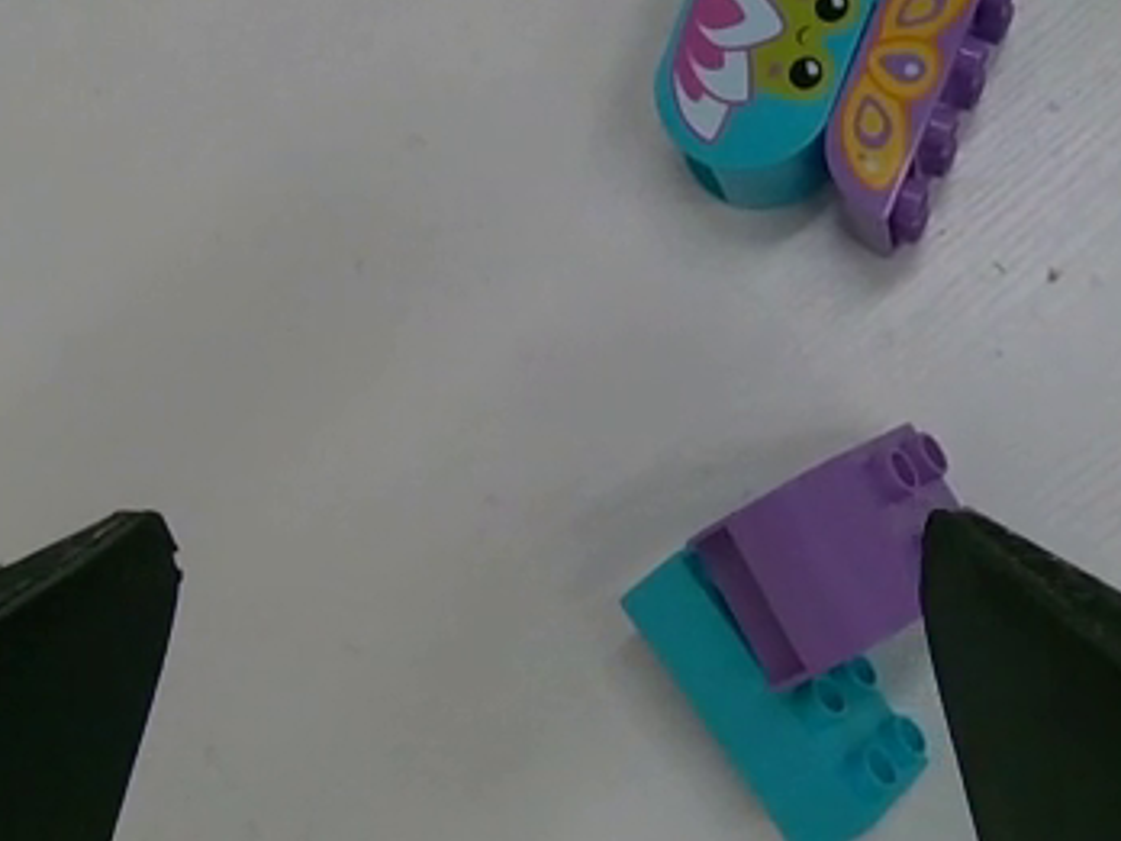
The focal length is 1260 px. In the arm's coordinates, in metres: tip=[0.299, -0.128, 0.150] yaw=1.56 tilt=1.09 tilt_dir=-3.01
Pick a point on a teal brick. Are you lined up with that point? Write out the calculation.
Teal brick: at (781, 733)
Where the gripper would land, going straight down: (697, 573)
Error right in the image: about 0.015 m
Error up in the image: about -0.031 m
Image right, in the arm's axes = (cos(yaw), sin(yaw)) = (cos(1.56), sin(1.56)) = (0.011, 1.000)
Image up, in the arm's axes = (-sin(yaw), cos(yaw)) = (-1.000, 0.011)
Move = error right * image right + error up * image up = 0.015 * (0.011, 1.000) + (-0.031) * (-1.000, 0.011) = (0.031, 0.015) m
New position = tip + move = (0.299, -0.128) + (0.031, 0.015) = (0.330, -0.113) m
Distance to move = sqrt(0.031^2 + 0.015^2) = 0.034 m
Lined up (within 0.02 m)? 0.034 >= 0.02, so no
